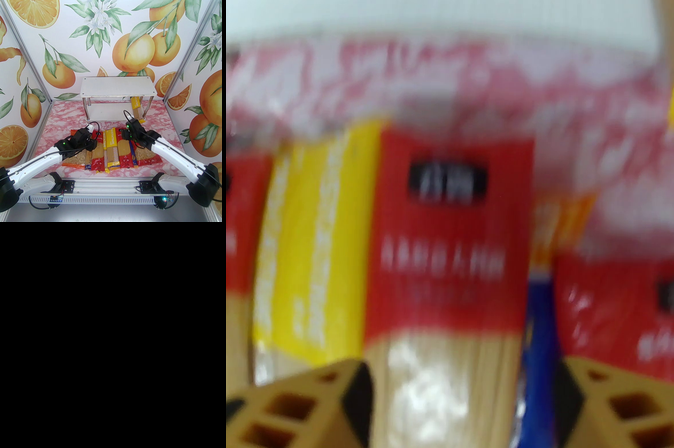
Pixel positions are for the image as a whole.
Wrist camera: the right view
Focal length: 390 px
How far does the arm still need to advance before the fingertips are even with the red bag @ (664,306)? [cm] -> 8.3
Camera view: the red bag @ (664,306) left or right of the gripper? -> right
